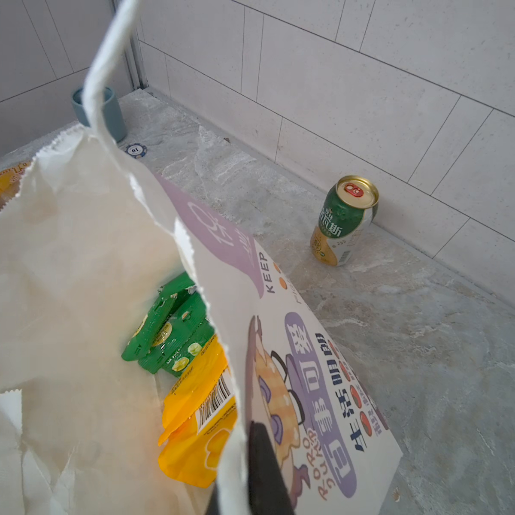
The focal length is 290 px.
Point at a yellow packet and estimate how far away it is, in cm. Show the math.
Location: (190, 455)
Edge pixels: (182, 481), (219, 377)
Apparent size = √((219 - 182)² + (481 - 377)²) = 110 px
Real size ≈ 9.9 cm
Distance from the camera = focal length × real size / apparent size = 290 × 9.9 / 110 = 26.1 cm
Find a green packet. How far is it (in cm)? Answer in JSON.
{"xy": [175, 292], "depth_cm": 30.1}
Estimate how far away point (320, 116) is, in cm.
46.7
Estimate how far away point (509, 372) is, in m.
0.376
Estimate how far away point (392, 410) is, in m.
0.344
